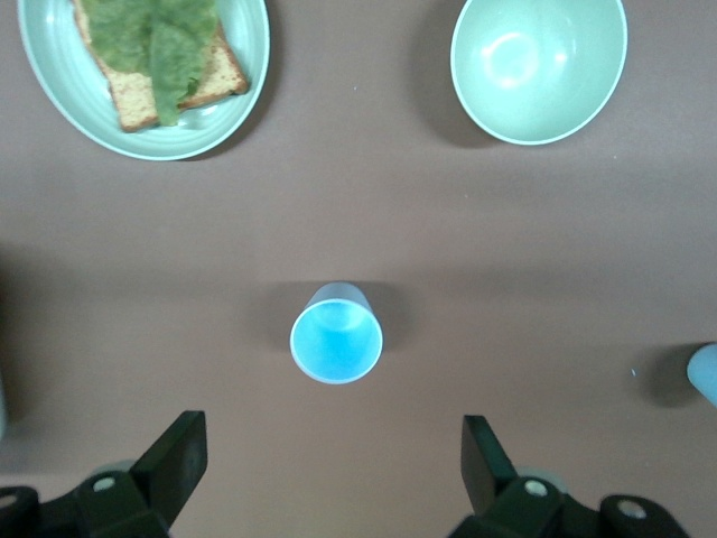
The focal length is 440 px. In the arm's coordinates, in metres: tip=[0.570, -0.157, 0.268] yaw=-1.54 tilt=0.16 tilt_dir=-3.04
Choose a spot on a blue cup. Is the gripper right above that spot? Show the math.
Blue cup: pixel (337, 336)
Spot straight below the gripper: (347, 266)
Gap right in the image ≈ -0.012 m
Gap up in the image ≈ -0.071 m
Image right, in the arm's axes = (cos(yaw), sin(yaw)) = (cos(-1.54), sin(-1.54)) = (0.031, -1.000)
Image up, in the arm's axes = (-sin(yaw), cos(yaw)) = (1.000, 0.031)
Move = gap right × image right + gap up × image up = -0.012 × (0.031, -1.000) + (-0.071) × (1.000, 0.031) = (-0.071, 0.010) m
Target = tip + move = (0.570, -0.157) + (-0.071, 0.010) = (0.499, -0.147) m
Distance to move = √((-0.071)² + 0.010²) = 0.072 m
Lined up (within 0.02 m)? 0.072 ≥ 0.02, so no
